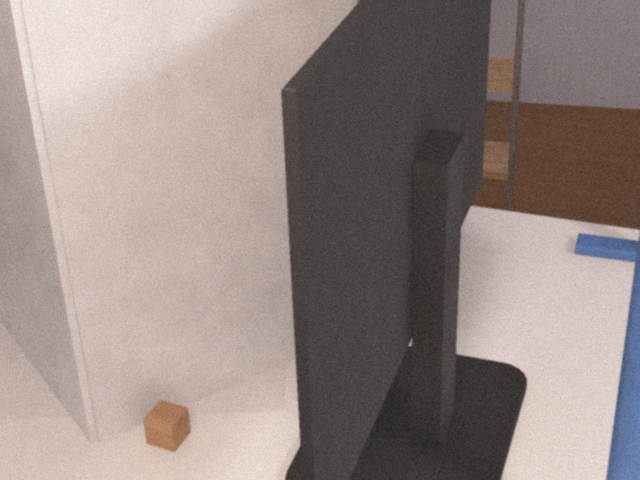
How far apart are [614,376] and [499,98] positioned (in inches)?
107.59

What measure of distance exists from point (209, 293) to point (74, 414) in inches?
6.45

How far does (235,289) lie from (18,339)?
24.9 centimetres

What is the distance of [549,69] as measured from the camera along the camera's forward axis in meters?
3.592

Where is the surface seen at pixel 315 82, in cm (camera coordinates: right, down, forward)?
(-0.2, -8.0, 57.0)

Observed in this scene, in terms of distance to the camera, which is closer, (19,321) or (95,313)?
(95,313)

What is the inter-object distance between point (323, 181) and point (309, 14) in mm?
336

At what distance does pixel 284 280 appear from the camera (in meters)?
1.017

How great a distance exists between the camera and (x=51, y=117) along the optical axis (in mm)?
818

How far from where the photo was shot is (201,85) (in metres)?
0.878

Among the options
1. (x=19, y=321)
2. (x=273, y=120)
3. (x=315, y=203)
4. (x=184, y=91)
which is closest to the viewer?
(x=315, y=203)

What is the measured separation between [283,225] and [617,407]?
340 mm

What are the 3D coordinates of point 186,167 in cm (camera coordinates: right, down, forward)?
(-10.8, -5.9, 90.3)

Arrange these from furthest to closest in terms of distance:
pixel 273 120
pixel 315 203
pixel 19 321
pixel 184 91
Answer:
pixel 19 321, pixel 273 120, pixel 184 91, pixel 315 203

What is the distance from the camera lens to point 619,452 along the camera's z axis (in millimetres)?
800

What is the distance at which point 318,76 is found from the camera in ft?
1.880

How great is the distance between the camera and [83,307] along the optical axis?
905 mm

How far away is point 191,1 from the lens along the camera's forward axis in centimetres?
84.2

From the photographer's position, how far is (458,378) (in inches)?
40.17

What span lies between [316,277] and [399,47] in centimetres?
18.6

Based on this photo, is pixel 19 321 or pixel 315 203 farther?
pixel 19 321

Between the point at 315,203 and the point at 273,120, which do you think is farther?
the point at 273,120

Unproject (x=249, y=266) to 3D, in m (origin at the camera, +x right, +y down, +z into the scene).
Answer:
(-0.062, 0.023, 0.986)
